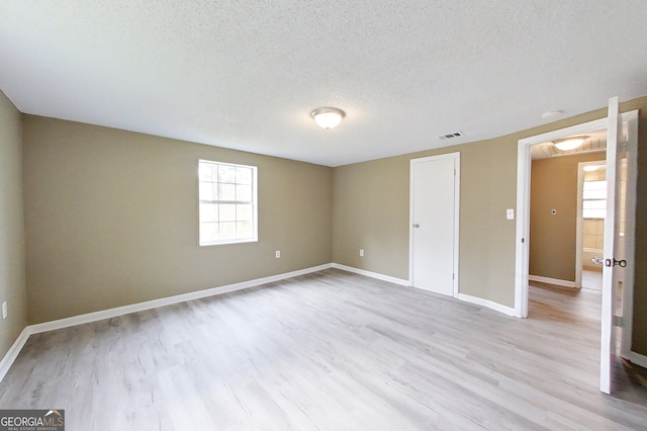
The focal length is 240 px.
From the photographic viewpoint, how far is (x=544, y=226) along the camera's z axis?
14.8 feet

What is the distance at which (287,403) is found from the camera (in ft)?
5.41

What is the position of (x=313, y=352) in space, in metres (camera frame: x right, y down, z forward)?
(-0.09, 1.27, 2.24)

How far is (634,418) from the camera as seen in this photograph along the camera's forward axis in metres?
1.52

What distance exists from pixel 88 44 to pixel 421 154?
13.0 ft

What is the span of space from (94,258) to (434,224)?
461 centimetres

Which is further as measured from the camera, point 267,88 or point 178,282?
point 178,282

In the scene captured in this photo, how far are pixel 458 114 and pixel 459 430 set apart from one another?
2596 mm

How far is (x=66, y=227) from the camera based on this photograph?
270 centimetres

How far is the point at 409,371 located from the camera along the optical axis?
1.97 meters

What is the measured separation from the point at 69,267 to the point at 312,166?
3914mm

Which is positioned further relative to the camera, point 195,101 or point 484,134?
point 484,134

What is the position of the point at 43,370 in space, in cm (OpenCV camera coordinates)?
(-226, 126, 195)

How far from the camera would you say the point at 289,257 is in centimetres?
475

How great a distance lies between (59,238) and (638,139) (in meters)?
5.76

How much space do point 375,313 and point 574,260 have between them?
3820 mm

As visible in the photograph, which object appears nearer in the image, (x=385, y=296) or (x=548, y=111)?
(x=548, y=111)

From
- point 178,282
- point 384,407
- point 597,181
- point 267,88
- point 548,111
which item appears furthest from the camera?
point 597,181

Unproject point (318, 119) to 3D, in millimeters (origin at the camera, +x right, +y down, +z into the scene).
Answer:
(-46, -959, 2424)

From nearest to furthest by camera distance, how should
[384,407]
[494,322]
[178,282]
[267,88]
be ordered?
[384,407] → [267,88] → [494,322] → [178,282]

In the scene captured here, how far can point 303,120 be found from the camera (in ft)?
8.73

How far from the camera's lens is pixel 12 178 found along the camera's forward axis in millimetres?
2225

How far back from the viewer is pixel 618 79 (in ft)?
5.90
